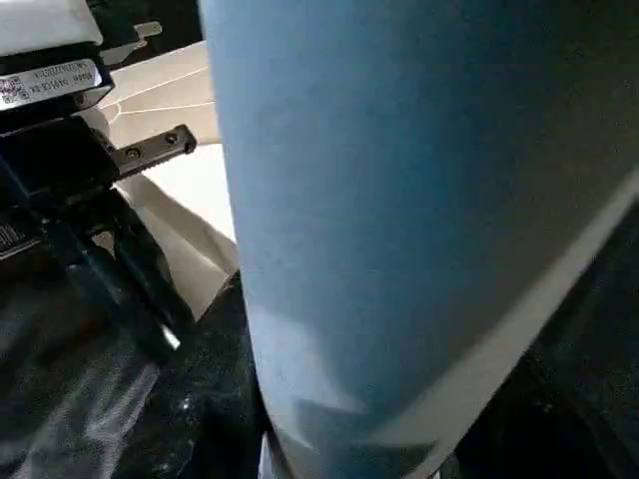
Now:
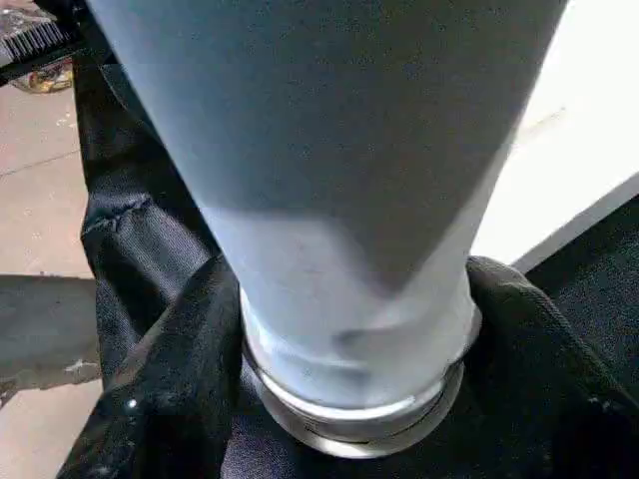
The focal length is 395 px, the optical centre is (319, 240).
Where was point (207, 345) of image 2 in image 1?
on the gripper
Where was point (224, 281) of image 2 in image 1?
on the gripper
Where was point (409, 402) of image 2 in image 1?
out of view
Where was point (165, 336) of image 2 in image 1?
on the gripper
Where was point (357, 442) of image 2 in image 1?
out of view
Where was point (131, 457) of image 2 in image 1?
on the gripper
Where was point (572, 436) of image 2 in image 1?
on the gripper
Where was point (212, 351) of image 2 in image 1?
on the gripper
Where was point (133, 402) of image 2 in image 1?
on the gripper
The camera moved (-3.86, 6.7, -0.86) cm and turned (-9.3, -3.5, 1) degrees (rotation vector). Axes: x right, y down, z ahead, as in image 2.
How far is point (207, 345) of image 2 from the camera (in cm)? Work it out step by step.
Same point in image 1: it moves with the camera, so can't triangulate
Depth ≈ 6.7 cm
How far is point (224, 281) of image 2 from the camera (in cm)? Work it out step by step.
Same point in image 1: it moves with the camera, so can't triangulate
Depth ≈ 8.3 cm
